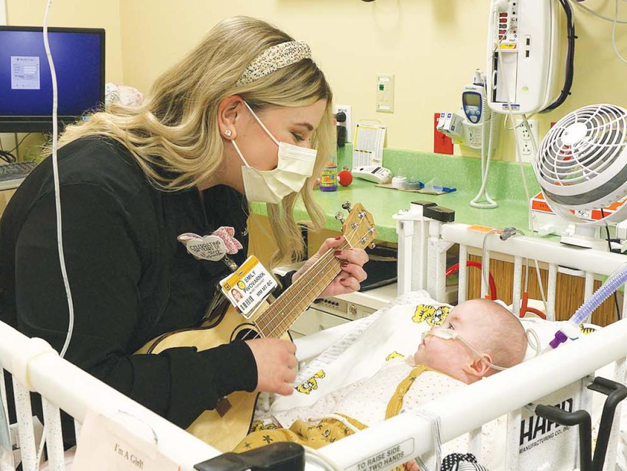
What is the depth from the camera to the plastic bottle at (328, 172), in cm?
268.6
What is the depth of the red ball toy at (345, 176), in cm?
276.2
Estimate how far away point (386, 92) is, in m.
2.783
